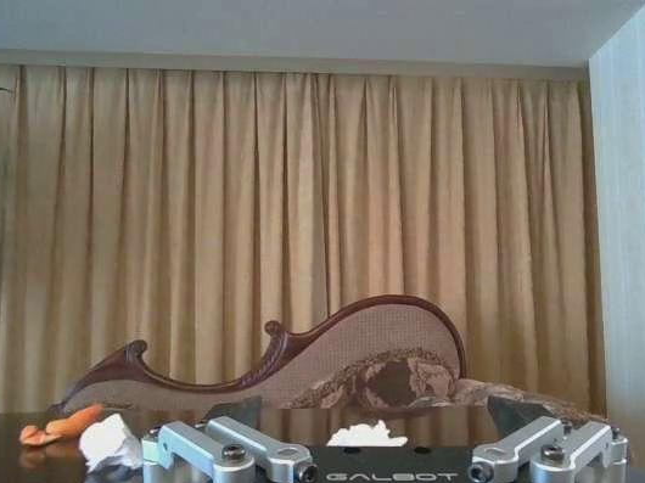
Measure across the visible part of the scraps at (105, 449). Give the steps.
Actual span: about 5.2 cm
Edge pixels: (85, 458), (135, 437)
Span in the image = sqrt((135 - 85)^2 + (458 - 437)^2) = 54 px
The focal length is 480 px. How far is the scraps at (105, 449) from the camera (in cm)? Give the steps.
Distance from the camera = focal length * actual span / span in the image = 480 * 5.2 / 54 = 46.2 cm
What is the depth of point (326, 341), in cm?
199.9
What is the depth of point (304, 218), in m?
2.529
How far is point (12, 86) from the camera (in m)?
2.501
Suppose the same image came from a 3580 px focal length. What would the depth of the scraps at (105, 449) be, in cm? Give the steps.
Distance from the camera = focal length * actual span / span in the image = 3580 * 5.2 / 54 = 344.7 cm
